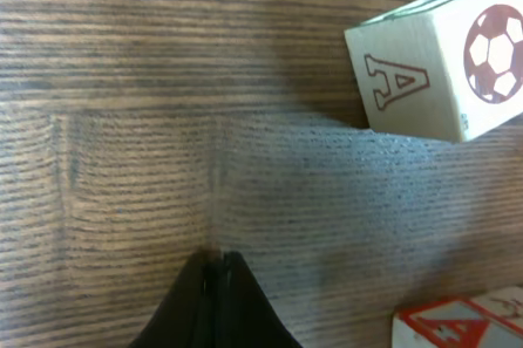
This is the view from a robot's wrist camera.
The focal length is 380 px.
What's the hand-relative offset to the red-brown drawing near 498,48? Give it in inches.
2.5 in right, 2.1 in up, 0.5 in forward.
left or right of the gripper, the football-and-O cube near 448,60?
Right.
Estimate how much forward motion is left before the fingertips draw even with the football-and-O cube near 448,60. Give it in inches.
0.3 in.
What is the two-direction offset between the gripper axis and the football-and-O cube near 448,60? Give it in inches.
2.0 in right, 2.0 in up.
